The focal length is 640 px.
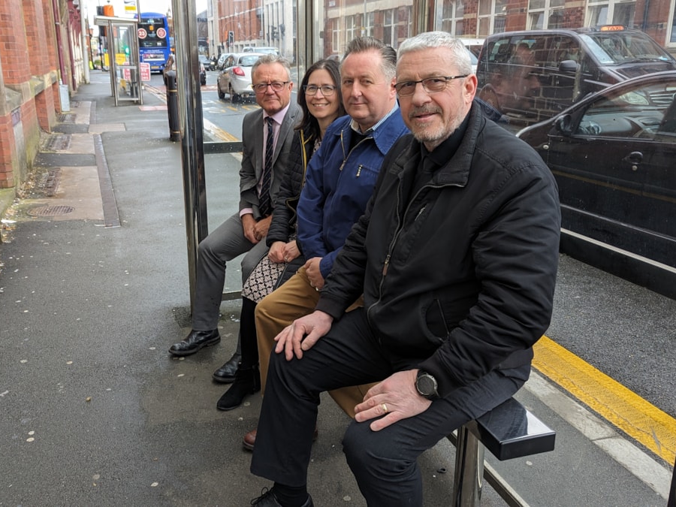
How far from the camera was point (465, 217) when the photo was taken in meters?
1.92

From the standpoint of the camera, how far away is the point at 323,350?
2.31m

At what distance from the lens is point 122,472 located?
2615 mm

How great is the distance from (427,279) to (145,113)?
55.6 feet

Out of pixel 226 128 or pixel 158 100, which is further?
pixel 158 100

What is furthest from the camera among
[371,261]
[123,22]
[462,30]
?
[123,22]

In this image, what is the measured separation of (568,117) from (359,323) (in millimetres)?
2537

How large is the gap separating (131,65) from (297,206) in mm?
19924

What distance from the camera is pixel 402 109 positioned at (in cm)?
213

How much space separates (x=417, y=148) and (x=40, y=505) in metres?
1.96

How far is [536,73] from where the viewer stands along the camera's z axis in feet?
11.9

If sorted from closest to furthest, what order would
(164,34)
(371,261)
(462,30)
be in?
(371,261)
(462,30)
(164,34)

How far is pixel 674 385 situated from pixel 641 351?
364 mm

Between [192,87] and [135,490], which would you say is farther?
[192,87]

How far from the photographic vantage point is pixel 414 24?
10.6 ft

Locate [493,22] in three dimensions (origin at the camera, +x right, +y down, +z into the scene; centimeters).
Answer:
(77, -114, 321)

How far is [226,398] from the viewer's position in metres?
3.12

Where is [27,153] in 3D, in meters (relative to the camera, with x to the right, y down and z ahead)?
(-4.36, -1.40, 8.73)

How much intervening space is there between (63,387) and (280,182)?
62.0 inches

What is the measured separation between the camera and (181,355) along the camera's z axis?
363 centimetres

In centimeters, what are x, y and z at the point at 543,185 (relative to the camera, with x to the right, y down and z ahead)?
(59, -20, 187)

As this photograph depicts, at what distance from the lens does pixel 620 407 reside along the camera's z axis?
3.16m

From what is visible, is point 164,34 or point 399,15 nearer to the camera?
point 399,15
